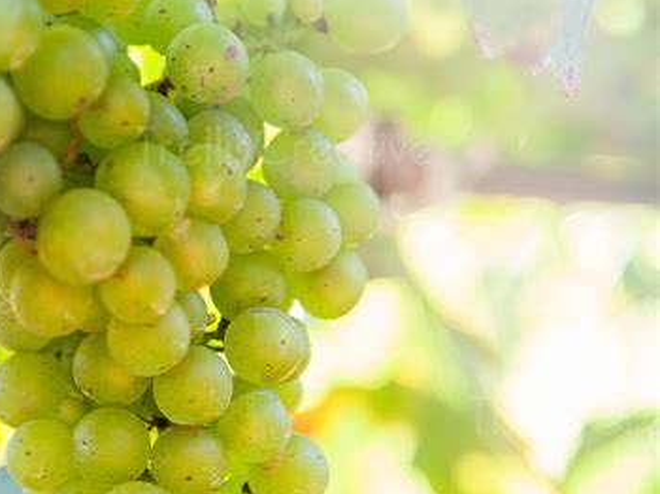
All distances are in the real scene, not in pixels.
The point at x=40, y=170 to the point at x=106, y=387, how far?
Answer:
Looks like 4.0 centimeters.
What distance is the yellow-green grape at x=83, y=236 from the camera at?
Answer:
Depth: 29.5 centimeters.
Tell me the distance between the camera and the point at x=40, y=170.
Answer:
Roughly 30.0 centimeters.
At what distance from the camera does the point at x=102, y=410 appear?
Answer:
About 32.3 centimeters.
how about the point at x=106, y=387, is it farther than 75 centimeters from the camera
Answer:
No
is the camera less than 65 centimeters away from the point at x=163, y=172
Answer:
Yes
